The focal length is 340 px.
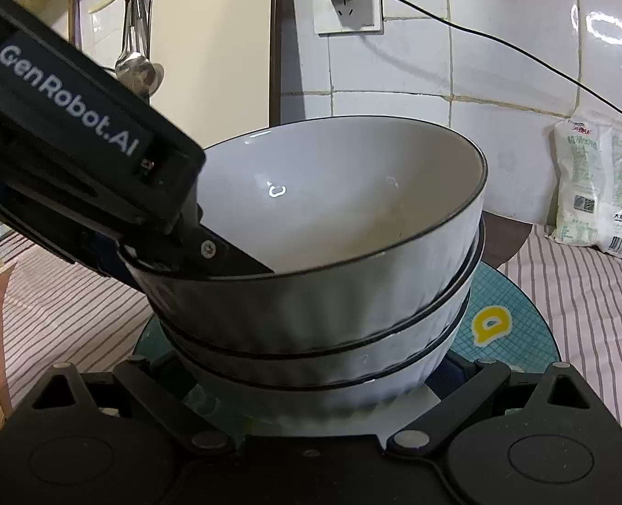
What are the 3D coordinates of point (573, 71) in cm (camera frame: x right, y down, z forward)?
(28.0, -19.7, 24.2)

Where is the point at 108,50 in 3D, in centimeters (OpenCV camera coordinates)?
(-44.0, -44.5, 54.6)

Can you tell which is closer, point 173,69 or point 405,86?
point 405,86

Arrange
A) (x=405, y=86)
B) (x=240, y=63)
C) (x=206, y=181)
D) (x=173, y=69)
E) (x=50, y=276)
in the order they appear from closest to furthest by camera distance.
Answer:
(x=206, y=181) < (x=50, y=276) < (x=405, y=86) < (x=240, y=63) < (x=173, y=69)

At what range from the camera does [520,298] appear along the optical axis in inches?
6.10

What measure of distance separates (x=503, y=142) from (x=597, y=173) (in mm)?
117

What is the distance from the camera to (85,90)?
4.5cm

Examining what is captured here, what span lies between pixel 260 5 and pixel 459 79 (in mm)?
261

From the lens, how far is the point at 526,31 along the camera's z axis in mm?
250

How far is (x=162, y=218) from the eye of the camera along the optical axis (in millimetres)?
61

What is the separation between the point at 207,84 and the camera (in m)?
0.43

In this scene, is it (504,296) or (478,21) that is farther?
(478,21)

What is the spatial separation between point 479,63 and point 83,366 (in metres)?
0.46

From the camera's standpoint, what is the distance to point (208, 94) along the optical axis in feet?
1.42

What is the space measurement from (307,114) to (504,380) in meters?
0.43

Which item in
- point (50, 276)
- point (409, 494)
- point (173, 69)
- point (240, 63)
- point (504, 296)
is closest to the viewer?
point (409, 494)

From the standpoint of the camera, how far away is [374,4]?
313 mm

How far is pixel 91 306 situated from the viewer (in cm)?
25.1

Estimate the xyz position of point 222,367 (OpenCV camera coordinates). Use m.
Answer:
(-0.022, 0.029, 0.079)

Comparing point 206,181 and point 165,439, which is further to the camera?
point 206,181

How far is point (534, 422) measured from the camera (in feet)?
0.17

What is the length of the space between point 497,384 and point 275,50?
0.42 meters

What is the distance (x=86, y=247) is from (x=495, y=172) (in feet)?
1.30
